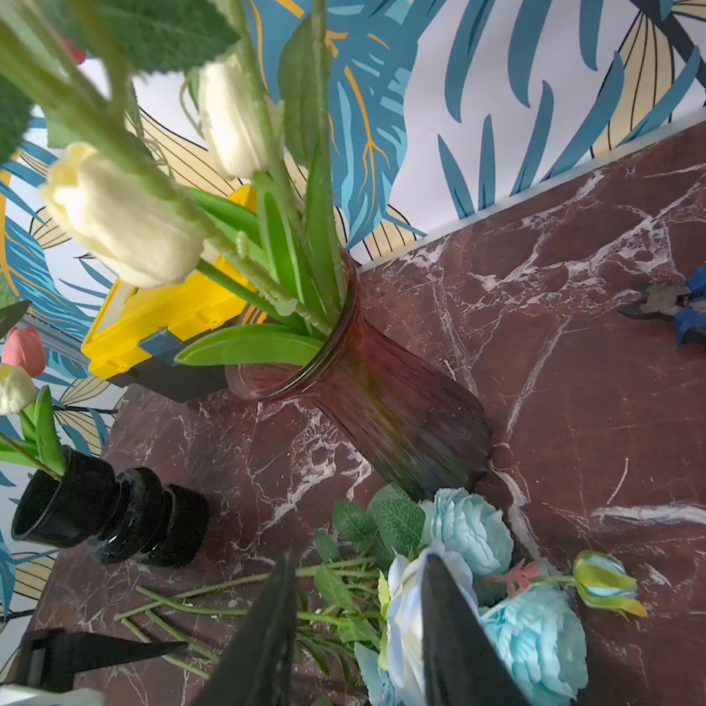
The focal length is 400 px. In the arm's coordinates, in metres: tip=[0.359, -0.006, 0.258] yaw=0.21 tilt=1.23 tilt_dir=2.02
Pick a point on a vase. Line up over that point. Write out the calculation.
Vase: at (386, 415)
Spot straight below the gripper: (548, 645)
Gap right in the picture ~ -0.051 m
Gap up in the picture ~ 0.112 m
Picture right, in the arm's axes = (cos(yaw), sin(yaw)) = (cos(0.21), sin(0.21)) = (0.978, 0.208)
Picture up, in the arm's axes = (-sin(yaw), cos(yaw)) = (-0.208, 0.978)
Move = gap right * picture right + gap up * picture up = -0.051 * (0.978, 0.208) + 0.112 * (-0.208, 0.978) = (-0.073, 0.099) m
Goal = tip + move = (0.359, -0.006) + (-0.073, 0.099) = (0.286, 0.093) m
Distance to move = sqrt((-0.073)**2 + 0.099**2) = 0.123 m
Lined up already (within 0.02 m)? 0.123 >= 0.02, so no
